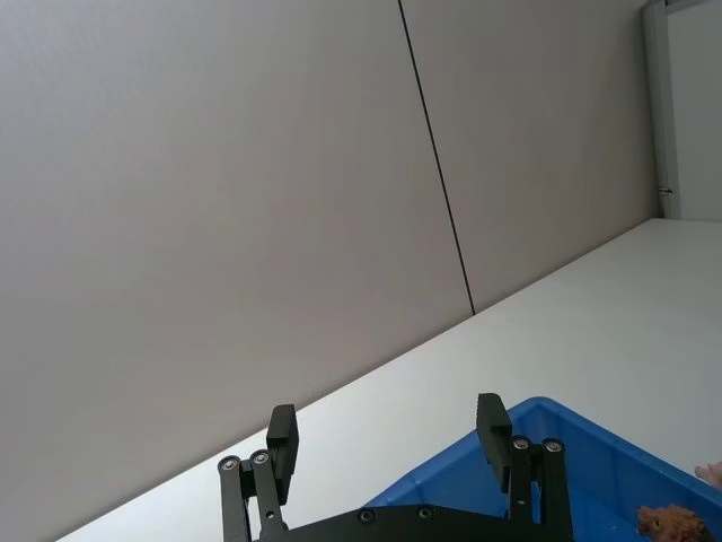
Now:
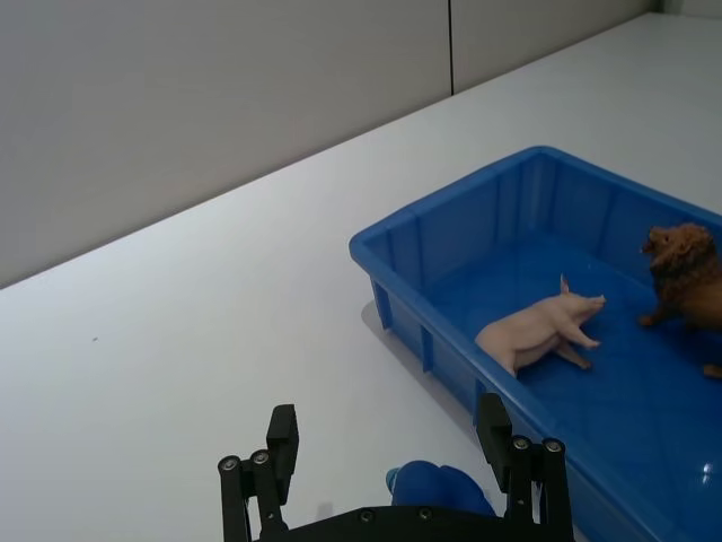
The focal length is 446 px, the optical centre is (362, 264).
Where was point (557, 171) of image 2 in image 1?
[558, 423]
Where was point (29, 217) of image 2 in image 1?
[92, 469]
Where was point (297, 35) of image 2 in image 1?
[326, 290]
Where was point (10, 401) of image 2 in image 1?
out of view
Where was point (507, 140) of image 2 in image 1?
[526, 364]
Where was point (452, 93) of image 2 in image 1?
[475, 312]
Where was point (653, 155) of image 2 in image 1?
[673, 378]
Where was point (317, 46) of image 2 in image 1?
[344, 295]
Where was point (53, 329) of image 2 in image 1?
out of view
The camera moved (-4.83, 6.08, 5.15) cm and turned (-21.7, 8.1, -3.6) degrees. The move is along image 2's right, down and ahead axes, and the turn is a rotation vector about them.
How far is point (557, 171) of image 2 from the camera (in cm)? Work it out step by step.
Match in image 1: (558, 423)
Lens distortion: small
Without the rotation = (558, 423) rotated by (21.7, -8.1, 3.6) degrees = (473, 253)
Shift in x = 473 - 557 = -84 px
Pixels from centre = 473 - 362 = 111 px
Depth = (focal length × move right - pixels from centre × move ahead) / shift = (446 × (-4.83) - 111 × 5.15) / (-84) = (-2154.18 - 571.65) / (-84) = -2725.83 / (-84) = 32.5 cm
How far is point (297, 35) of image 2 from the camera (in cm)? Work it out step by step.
Match in image 1: (326, 290)
Lens distortion: small
Without the rotation = (326, 290) rotated by (21.7, -8.1, 3.6) degrees = (261, 110)
Shift in y = 110 - 35 = 75 px
Pixels from centre = 110 - 264 = -154 px
Depth = (focal length × move down - pixels from centre × move ahead) / shift = (446 × 6.08 - (-154) × 5.15) / 75 = (2711.68 - (-793.1)) / 75 = 3504.78 / 75 = 46.7 cm
